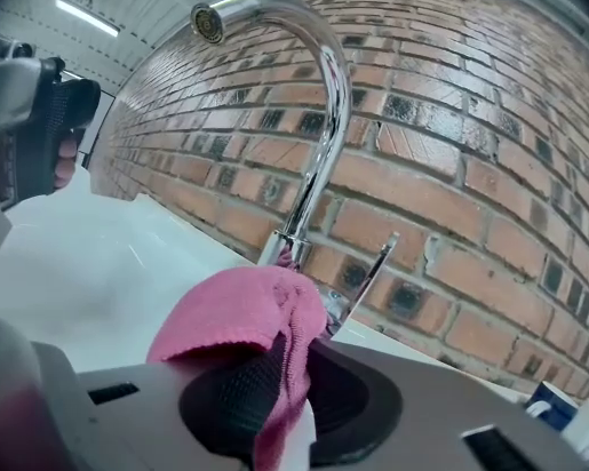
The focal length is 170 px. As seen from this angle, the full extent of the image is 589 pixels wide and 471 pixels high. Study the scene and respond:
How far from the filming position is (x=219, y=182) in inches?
11.85

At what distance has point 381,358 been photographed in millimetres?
66

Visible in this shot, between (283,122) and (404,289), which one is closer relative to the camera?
(404,289)

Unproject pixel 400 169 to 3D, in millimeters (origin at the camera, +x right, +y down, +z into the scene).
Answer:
(133, -85, 192)

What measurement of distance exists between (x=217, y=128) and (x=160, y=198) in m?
0.23

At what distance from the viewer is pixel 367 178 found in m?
0.21

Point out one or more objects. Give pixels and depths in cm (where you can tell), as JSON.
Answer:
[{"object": "faucet", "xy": [333, 97], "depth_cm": 12.4}, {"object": "slim lever", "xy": [375, 268]}, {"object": "cloth", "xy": [238, 314]}]

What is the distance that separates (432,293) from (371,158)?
18.5cm

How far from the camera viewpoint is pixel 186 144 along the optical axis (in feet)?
1.19

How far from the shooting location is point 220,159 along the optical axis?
30.8 cm

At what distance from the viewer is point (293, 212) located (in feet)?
0.52

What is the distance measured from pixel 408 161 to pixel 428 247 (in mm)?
110

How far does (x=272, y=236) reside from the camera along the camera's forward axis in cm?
15.6

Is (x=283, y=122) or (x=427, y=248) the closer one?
(x=427, y=248)

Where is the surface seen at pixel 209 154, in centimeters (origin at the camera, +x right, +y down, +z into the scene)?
(-17.3, -16.8, 32.2)

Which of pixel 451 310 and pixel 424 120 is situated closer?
pixel 451 310

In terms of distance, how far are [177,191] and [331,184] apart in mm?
342

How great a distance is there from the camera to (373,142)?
0.683ft
